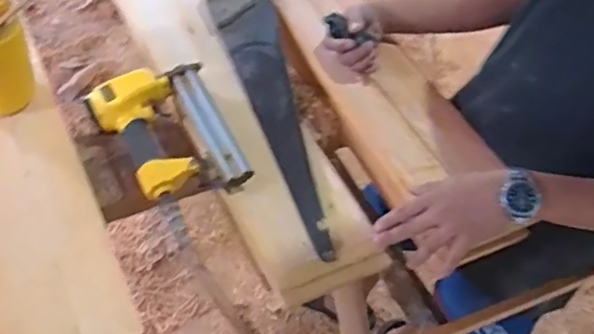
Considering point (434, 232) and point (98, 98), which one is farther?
point (98, 98)

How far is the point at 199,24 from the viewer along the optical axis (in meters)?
0.929

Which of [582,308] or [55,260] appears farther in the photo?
[582,308]

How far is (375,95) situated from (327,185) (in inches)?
7.05

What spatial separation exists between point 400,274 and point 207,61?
42.0 cm

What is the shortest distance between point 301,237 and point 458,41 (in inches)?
68.57

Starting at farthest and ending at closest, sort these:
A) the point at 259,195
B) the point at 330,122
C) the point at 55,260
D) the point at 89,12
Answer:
the point at 89,12 > the point at 330,122 > the point at 259,195 > the point at 55,260

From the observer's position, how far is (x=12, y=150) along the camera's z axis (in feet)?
2.459

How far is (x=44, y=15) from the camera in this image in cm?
206.0

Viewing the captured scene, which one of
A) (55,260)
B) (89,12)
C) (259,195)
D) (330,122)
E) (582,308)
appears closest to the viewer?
(55,260)

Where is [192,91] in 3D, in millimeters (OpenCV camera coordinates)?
(-143, -104, 788)

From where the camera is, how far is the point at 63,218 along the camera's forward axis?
70.5cm

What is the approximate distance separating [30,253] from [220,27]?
0.455 meters

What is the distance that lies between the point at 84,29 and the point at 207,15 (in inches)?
50.65

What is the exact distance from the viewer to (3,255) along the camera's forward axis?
26.71 inches

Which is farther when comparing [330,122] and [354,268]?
[330,122]

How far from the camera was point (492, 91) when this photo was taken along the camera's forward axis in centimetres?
79.9

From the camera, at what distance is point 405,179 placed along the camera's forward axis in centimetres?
79.8

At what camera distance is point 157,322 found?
144.5 centimetres

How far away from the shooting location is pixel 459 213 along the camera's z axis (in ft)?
2.280

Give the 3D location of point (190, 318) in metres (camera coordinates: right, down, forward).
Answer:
(-0.274, 0.390, 1.473)

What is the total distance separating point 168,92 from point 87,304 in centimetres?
32.8

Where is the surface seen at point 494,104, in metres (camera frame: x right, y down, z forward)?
(0.255, -0.081, 0.787)
